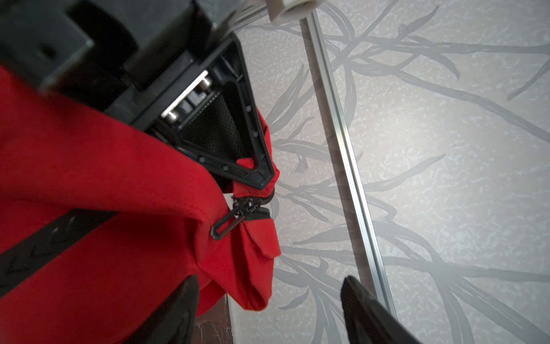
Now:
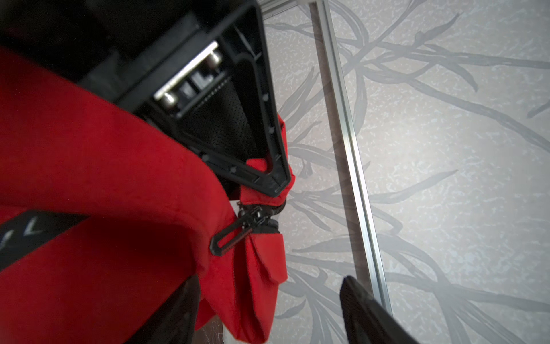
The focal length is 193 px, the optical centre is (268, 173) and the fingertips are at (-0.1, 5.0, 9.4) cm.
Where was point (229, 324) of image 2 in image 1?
[234, 295]
